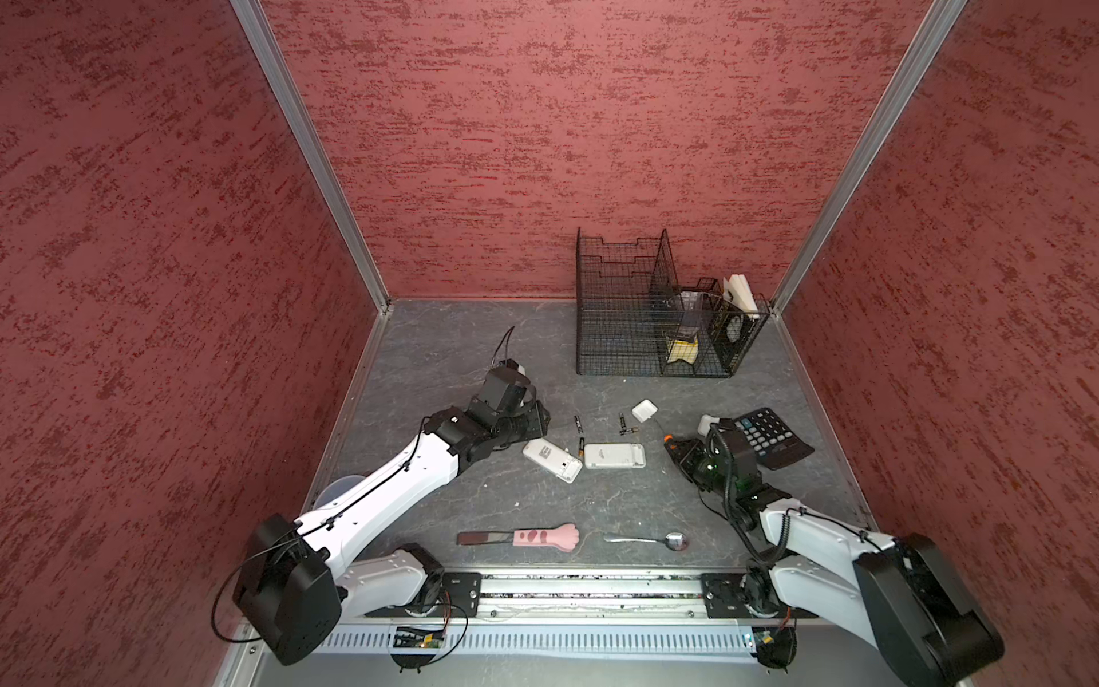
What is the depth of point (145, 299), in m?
0.56
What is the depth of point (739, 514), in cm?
66.0
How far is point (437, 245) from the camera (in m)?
1.12
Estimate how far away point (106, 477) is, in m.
0.51
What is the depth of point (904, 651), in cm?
43.5
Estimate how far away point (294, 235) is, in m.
0.87
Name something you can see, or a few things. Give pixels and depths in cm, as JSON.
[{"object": "metal spoon", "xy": [677, 541], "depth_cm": 79.4}, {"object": "white papers in basket", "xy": [735, 289], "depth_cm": 99.8}, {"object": "pink cat paw knife", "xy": [565, 537], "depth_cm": 79.6}, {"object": "black wire basket", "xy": [634, 318], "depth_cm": 120.5}]
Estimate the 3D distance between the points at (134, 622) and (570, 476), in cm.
68.0
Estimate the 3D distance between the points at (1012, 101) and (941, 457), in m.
0.58
